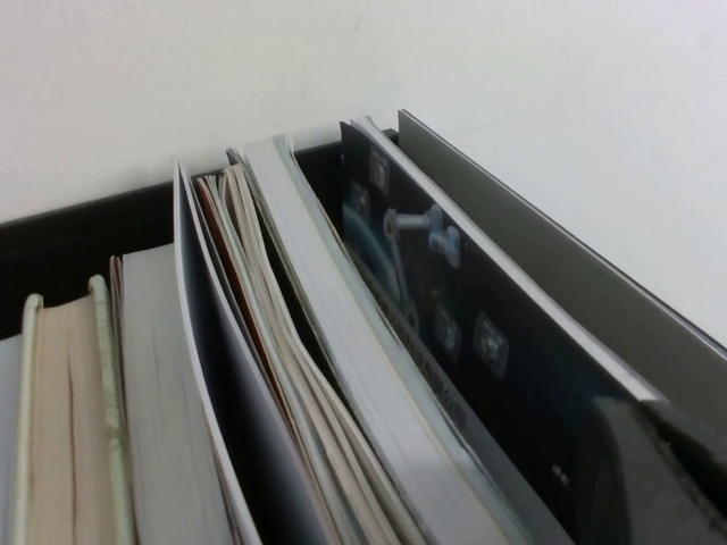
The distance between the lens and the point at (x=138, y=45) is 9.1in.
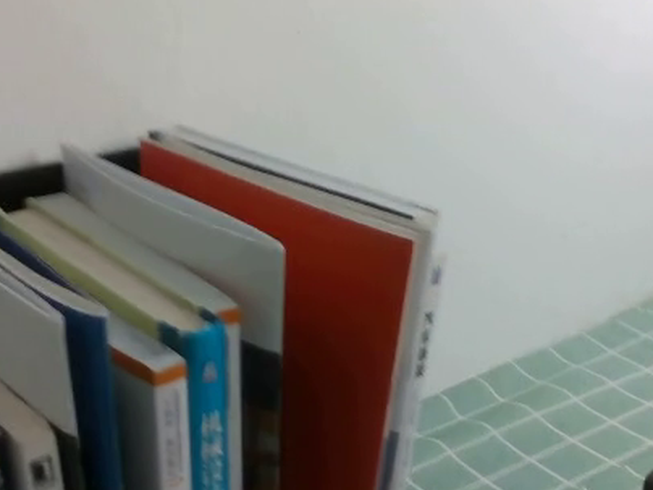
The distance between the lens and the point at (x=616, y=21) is 34.3in.
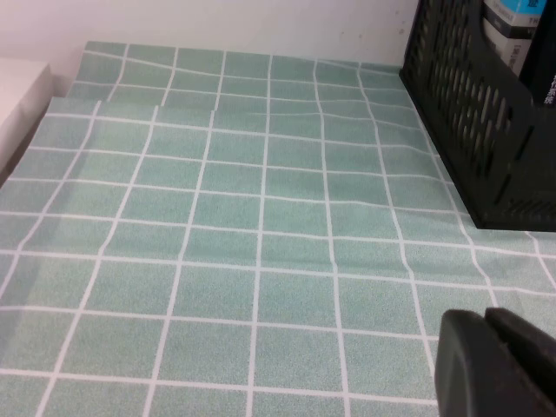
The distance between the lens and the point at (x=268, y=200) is 17.3in.
